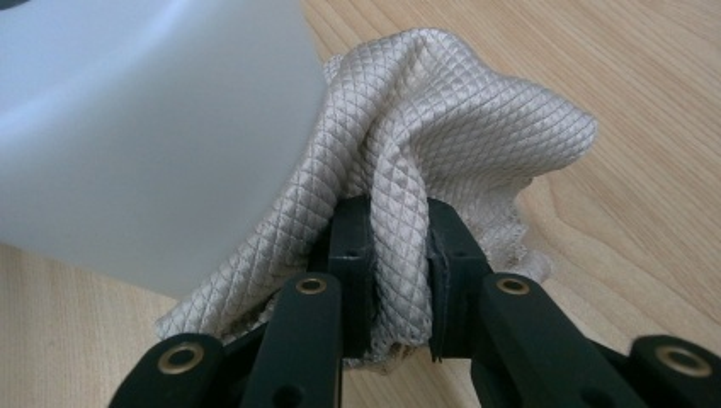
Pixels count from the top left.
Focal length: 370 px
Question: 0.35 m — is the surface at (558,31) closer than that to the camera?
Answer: Yes

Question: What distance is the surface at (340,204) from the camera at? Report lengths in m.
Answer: 0.095 m

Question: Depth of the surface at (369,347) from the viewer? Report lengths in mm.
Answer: 78 mm

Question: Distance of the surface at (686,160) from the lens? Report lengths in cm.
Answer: 14.7 cm

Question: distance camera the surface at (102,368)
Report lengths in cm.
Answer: 15.5 cm

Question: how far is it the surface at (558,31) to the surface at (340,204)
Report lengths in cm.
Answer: 16.6 cm

